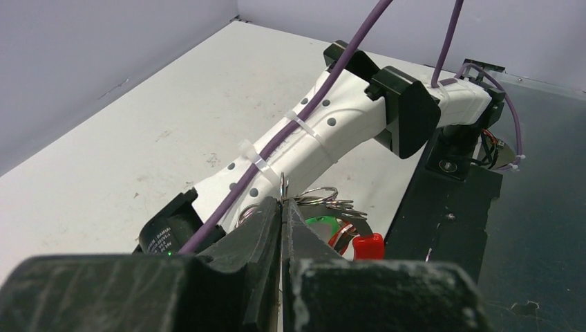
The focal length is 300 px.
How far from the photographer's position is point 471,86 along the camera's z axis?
1.423ft

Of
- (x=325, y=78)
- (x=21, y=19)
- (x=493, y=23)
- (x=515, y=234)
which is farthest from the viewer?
(x=493, y=23)

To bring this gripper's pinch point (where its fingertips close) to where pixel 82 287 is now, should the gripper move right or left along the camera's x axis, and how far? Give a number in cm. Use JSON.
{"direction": "left", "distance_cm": 1.7}

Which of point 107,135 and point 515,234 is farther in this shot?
point 107,135

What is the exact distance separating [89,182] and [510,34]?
0.949 m

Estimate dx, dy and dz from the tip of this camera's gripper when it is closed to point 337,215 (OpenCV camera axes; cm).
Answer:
(2.9, 0.7, 0.7)

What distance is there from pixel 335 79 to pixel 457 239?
0.349 m

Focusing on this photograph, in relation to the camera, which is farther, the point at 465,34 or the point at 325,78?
the point at 465,34

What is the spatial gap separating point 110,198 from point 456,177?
0.623 metres

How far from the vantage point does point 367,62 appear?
0.964 ft

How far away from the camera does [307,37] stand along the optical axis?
0.874 metres

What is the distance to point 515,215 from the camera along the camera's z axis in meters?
0.478

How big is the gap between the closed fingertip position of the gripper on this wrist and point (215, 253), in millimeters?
72

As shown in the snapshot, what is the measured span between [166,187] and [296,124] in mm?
384

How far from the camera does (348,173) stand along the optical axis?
21.65 inches

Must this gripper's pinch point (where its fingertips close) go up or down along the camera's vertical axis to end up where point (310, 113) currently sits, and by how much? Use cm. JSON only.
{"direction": "up", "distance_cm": 6.6}

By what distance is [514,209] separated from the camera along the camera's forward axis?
0.484m

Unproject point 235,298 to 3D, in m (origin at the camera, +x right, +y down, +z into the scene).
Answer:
(-0.009, 0.021, 0.049)

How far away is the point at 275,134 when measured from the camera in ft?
0.869

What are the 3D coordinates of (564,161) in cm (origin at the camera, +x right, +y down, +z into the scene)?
(50.0, -1.5, 54.1)

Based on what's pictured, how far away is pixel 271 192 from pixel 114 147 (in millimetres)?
526

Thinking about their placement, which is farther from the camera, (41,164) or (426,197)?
(41,164)

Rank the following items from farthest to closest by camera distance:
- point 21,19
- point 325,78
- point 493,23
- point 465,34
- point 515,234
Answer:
point 465,34 > point 493,23 > point 21,19 > point 515,234 > point 325,78

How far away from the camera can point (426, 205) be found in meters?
0.499

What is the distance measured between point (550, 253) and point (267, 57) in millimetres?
728

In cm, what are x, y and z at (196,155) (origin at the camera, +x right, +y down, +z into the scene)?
(-18.9, -2.8, 59.7)

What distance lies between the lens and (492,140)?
58.4 cm
